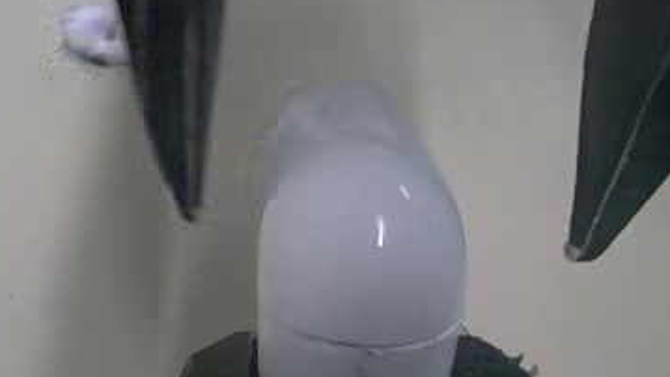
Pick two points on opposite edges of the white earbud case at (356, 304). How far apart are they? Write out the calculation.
Physical size ≈ 2.0 cm
Edges: (258, 304), (463, 304)
Size in pixels = 463 − 258 = 205 px
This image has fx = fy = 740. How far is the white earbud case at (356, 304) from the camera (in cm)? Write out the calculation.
Distance from the camera = focal length × physical size / size in pixels = 740 × 2.0 / 205 = 7.2 cm
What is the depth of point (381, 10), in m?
0.234
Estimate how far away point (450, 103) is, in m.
0.214
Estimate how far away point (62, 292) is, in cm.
18.0
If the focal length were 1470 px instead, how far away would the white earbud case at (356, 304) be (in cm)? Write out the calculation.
Distance from the camera = focal length × physical size / size in pixels = 1470 × 2.0 / 205 = 14.3 cm
